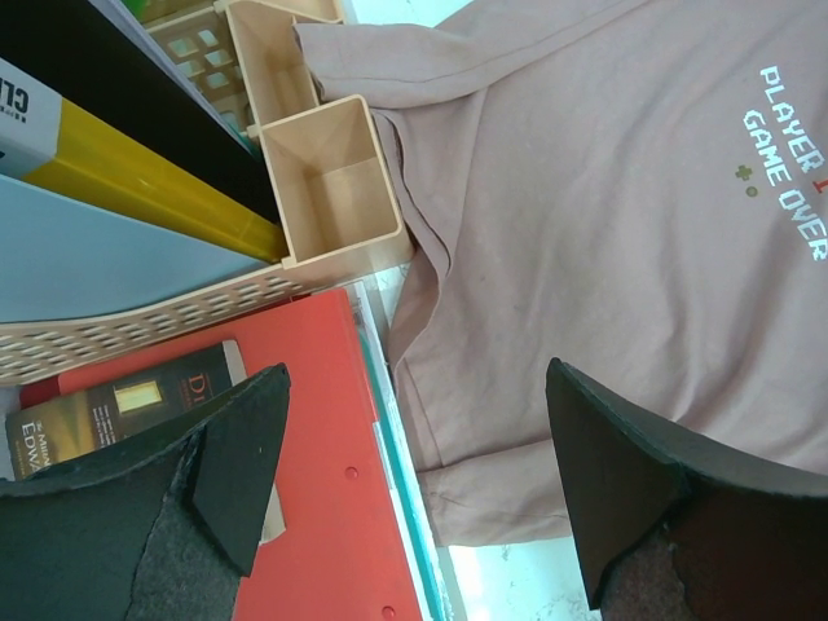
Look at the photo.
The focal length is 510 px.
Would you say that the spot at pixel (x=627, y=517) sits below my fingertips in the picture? yes
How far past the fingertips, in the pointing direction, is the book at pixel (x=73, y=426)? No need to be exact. 0.08 metres
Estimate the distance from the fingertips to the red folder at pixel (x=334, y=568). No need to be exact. 0.23 metres
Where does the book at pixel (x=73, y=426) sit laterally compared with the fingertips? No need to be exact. left by 0.24 metres
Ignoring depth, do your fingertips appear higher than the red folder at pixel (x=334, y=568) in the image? yes
